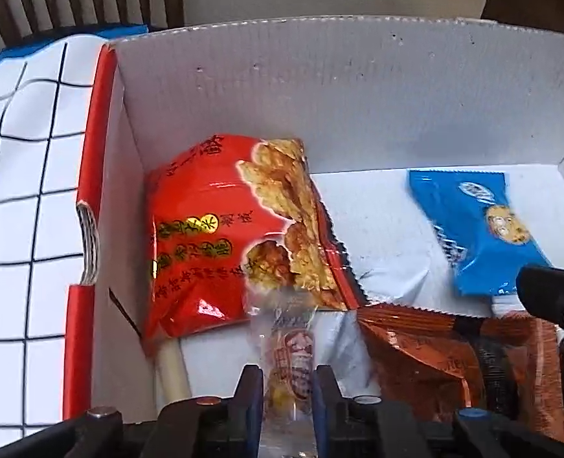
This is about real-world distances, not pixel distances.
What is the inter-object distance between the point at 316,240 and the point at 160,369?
95 mm

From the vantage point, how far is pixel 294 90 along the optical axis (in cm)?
23.3

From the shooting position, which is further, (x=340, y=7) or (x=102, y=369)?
(x=340, y=7)

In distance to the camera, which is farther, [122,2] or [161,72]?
[122,2]

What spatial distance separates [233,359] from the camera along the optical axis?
0.745ft

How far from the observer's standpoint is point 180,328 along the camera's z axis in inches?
8.48

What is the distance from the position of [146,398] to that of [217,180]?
0.100m

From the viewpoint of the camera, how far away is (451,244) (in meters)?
0.253

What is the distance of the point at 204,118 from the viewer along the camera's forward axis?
23.7 cm

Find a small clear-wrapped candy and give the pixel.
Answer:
(289, 358)

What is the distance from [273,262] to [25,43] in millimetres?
994

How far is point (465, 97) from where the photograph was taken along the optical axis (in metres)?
0.246

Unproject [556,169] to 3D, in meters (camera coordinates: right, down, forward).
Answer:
(0.193, -0.045, 0.302)

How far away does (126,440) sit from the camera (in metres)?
0.085

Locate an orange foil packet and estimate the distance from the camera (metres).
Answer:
(448, 355), 0.178 metres

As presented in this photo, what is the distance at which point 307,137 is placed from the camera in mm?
261

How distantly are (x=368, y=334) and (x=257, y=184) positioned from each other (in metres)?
0.079

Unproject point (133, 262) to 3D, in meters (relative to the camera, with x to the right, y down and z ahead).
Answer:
(-0.063, 0.014, 0.198)

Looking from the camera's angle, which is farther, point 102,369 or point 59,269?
point 59,269
